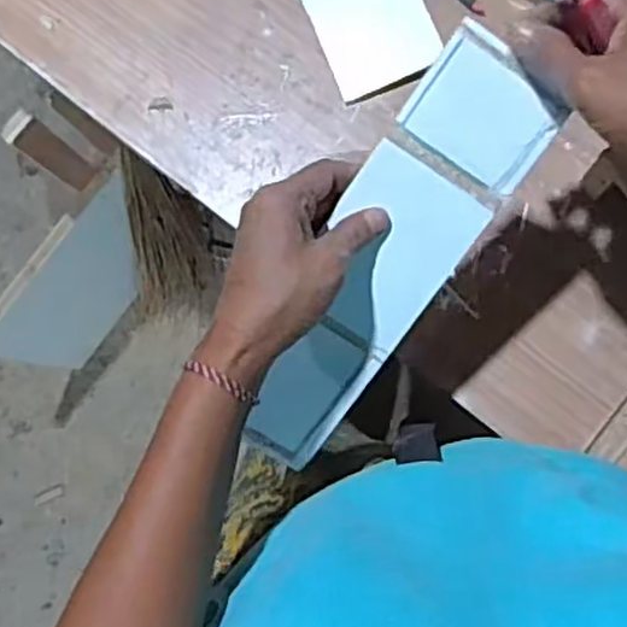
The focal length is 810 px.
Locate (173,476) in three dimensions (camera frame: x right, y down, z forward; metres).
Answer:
(-0.064, 0.075, 0.369)

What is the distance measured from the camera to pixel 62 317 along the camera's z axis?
134.1 cm

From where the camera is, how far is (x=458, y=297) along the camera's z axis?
56.4cm

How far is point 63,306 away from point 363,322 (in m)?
0.989

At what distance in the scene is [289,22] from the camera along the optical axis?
1.979ft

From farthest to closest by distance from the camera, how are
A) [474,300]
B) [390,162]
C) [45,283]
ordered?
[45,283]
[474,300]
[390,162]

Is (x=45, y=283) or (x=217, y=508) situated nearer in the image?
(x=217, y=508)

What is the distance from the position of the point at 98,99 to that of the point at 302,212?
0.284 meters

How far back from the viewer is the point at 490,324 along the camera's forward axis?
0.558 meters

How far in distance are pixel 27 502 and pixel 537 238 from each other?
1.098 metres

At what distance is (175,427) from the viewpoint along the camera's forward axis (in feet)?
1.231

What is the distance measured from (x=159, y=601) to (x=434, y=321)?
0.923 ft

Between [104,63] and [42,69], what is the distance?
48mm

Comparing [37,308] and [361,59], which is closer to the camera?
[361,59]

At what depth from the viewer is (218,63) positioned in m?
0.607

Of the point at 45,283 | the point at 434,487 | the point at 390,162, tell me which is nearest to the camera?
the point at 434,487

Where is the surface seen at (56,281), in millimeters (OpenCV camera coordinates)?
(-423, -53, 1317)

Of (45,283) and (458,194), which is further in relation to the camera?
(45,283)

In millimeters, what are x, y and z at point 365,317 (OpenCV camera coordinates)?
(29, 2, 451)

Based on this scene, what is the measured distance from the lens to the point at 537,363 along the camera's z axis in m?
0.555

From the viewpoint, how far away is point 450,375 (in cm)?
55.4

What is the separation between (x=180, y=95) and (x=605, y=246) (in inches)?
12.83

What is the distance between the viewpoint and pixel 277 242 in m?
0.391
